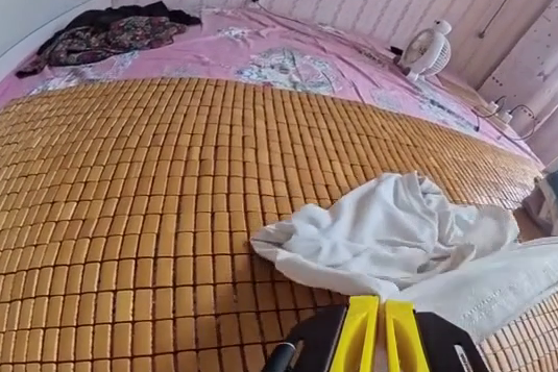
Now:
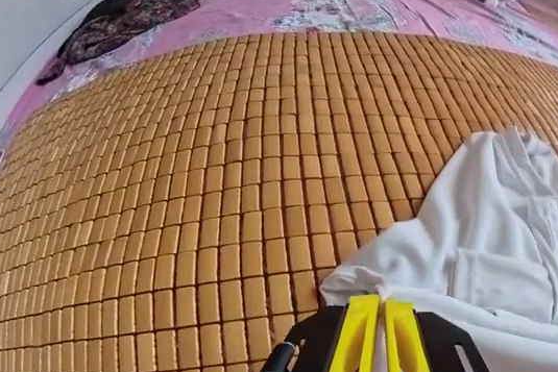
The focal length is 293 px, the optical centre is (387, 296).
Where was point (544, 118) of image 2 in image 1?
[442, 169]
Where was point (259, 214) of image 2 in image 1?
[226, 214]
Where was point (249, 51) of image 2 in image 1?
[217, 93]
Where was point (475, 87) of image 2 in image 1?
[390, 144]
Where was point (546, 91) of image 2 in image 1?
[446, 150]
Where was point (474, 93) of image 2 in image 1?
[388, 148]
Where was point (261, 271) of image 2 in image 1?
[228, 253]
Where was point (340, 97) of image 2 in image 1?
[288, 141]
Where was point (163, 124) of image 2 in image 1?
[144, 137]
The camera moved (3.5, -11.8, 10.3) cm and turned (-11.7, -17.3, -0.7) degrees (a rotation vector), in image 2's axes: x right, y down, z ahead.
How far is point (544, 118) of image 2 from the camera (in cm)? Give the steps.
Match in image 1: (442, 169)
Lens distortion: too large to triangulate
Estimated depth ~ 53.0 cm
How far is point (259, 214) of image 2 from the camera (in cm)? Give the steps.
Match in image 1: (226, 214)
Lens distortion: too large to triangulate
Estimated depth ~ 33.2 cm
